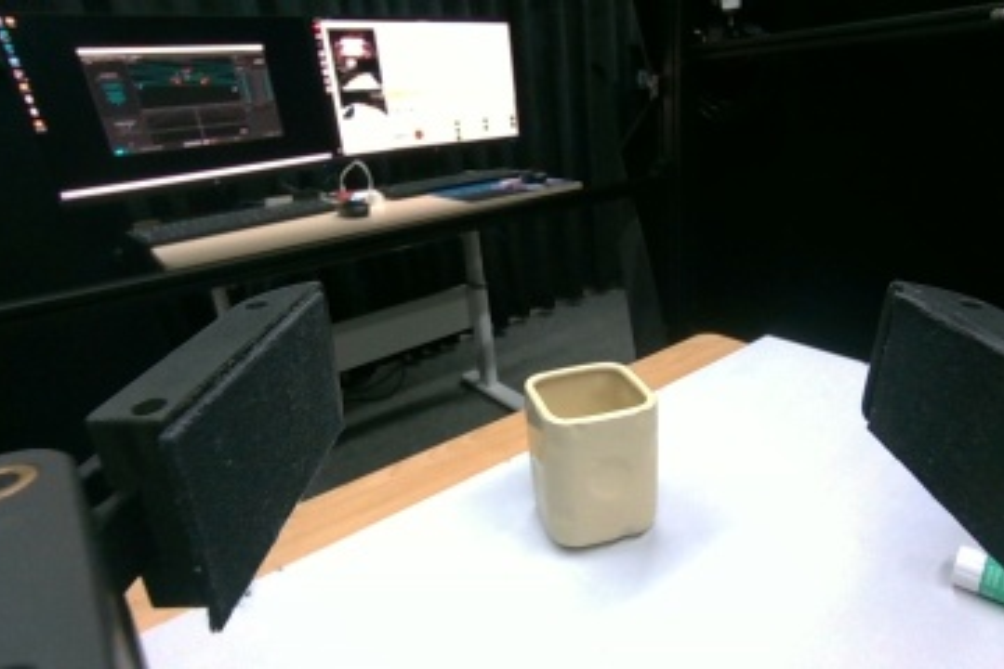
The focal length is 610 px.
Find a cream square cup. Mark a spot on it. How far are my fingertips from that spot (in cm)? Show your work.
Where the fingertips would meet: pixel (611, 346), depth ≈ 11.2 cm
Cream square cup: pixel (589, 400), depth ≈ 47.3 cm
Forward = object depth - fingertip depth = 47.3 - 11.2 = 36.1 cm
Right of the fingertips ≈ 1.5 cm
Down from the fingertips ≈ 4.8 cm
Straight-line distance = √(forward² + right² + down²) = √(36.1² + 1.5² + 4.8²) = 36.4 cm
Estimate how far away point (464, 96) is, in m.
1.854
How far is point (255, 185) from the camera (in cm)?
165.9
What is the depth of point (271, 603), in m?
0.409
